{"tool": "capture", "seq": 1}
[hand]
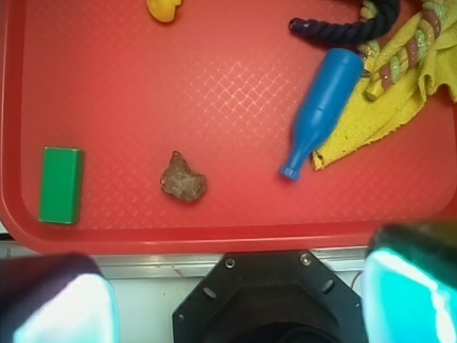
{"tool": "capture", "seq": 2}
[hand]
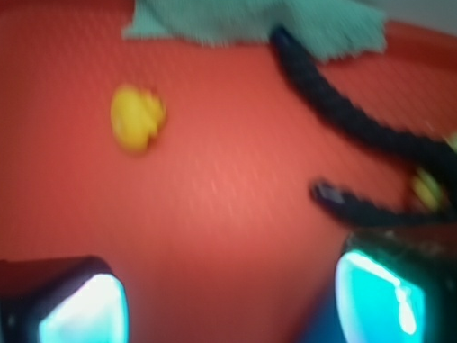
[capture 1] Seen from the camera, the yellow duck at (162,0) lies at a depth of 27.7 centimeters.
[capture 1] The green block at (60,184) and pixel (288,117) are 19.5 centimeters apart.
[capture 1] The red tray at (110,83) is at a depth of 29.8 centimeters.
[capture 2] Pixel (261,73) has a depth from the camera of 18.9 centimeters.
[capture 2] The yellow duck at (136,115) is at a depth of 15.8 centimeters.
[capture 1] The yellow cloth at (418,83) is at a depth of 28.3 centimeters.
